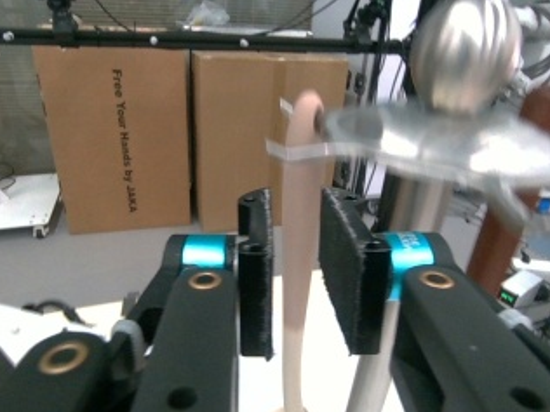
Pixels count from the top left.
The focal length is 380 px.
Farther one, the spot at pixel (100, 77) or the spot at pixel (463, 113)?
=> Out of the spot at pixel (100, 77) and the spot at pixel (463, 113), the one further from the camera is the spot at pixel (100, 77).
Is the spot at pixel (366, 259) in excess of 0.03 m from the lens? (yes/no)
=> yes
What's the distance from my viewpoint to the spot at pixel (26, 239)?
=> From where the picture was taken, the spot at pixel (26, 239) is about 1.9 m away.
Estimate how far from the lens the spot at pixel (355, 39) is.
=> In camera coordinates, the spot at pixel (355, 39) has a depth of 1.2 m.
